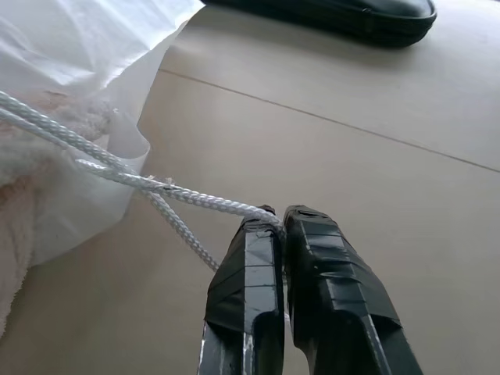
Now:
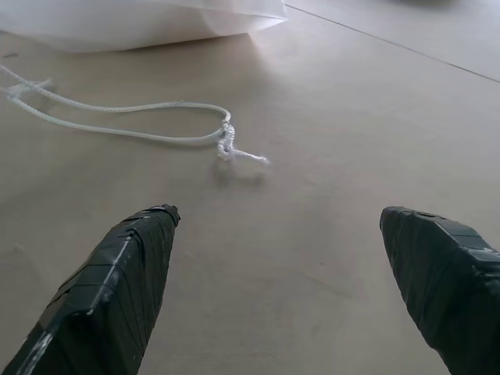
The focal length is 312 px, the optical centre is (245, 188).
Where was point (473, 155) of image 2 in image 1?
out of view
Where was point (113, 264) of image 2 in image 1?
on the gripper
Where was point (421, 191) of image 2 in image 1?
out of view
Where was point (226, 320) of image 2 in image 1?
out of view
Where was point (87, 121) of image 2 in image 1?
out of view
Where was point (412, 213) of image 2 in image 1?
on the gripper
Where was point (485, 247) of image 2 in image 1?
on the gripper
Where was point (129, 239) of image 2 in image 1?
on the gripper
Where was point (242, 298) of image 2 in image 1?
out of view
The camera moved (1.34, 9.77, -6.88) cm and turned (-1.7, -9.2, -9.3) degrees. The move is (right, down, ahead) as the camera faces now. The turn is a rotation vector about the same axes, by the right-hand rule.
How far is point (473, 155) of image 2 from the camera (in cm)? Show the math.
In image 1: out of view, so can't triangulate
Estimated depth ≈ 18.1 cm
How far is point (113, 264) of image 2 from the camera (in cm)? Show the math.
In image 1: it moves with the camera, so can't triangulate
Estimated depth ≈ 6.4 cm
